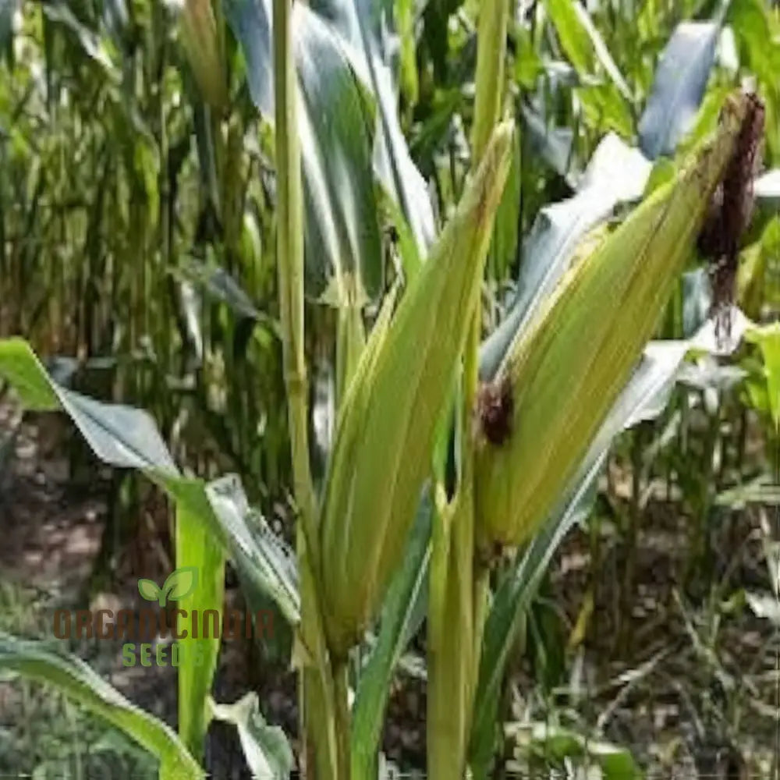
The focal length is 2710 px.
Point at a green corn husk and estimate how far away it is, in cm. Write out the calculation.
Pixel: (402, 411)
Edges: (331, 649), (507, 122)
Size in the image = √((507 - 331)² + (649 - 122)²) = 556 px
Real size ≈ 28.5 cm
Distance = focal length × real size / size in the image = 2710 × 28.5 / 556 = 138.9 cm
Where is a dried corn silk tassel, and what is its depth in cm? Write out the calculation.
Pixel: (731, 215)
Edges: (717, 335), (752, 93)
Size in the image = √((752 - 717)² + (335 - 93)²) = 245 px
Real size ≈ 12.0 cm
Distance = focal length × real size / size in the image = 2710 × 12.0 / 245 = 132.7 cm
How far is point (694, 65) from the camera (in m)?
1.85
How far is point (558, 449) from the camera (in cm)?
139.7
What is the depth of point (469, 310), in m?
1.37
